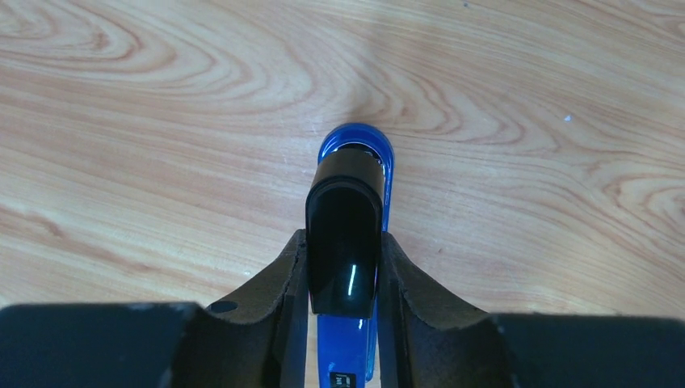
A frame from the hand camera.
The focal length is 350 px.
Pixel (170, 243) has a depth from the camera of 20.0 cm.
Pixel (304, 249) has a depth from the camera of 12.0 cm.
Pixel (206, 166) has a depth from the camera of 18.2 cm.
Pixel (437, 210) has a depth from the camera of 17.9 cm.
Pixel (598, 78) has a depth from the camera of 15.3 cm.
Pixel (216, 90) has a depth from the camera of 16.9 cm.
